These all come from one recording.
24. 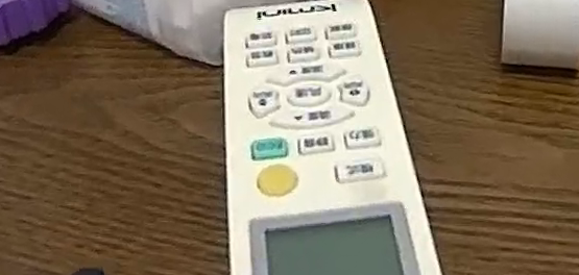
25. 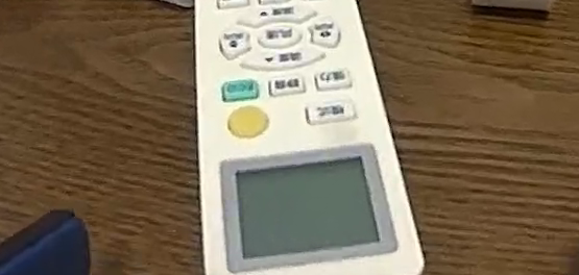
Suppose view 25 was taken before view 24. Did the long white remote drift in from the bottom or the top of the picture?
the top
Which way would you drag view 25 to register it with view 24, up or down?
down
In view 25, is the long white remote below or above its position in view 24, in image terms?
above
